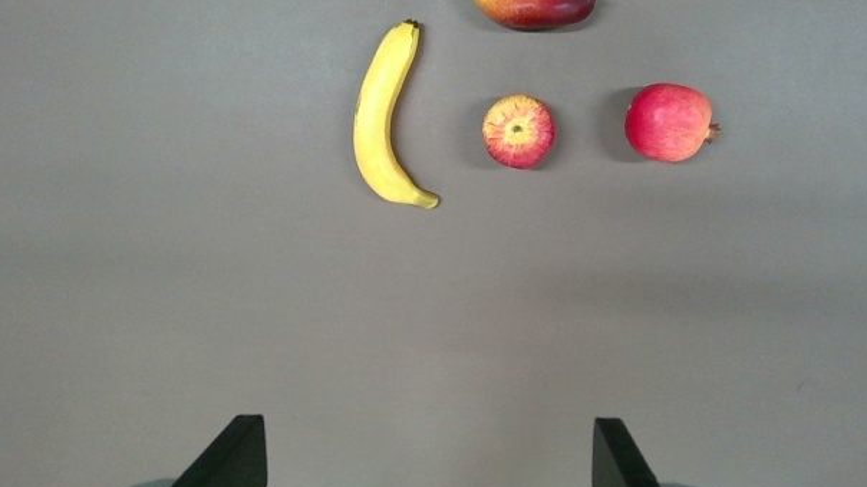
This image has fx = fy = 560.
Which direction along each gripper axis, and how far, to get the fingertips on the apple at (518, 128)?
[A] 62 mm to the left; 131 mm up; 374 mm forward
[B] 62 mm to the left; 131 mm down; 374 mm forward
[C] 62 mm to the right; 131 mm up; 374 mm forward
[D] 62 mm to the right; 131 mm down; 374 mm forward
C
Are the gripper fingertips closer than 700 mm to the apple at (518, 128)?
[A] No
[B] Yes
B
